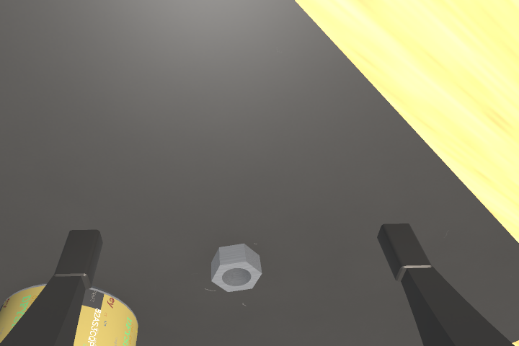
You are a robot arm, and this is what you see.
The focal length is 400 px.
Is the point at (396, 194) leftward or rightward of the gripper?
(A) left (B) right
B
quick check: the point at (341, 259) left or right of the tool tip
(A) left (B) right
B
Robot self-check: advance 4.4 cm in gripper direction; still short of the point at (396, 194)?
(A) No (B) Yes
A
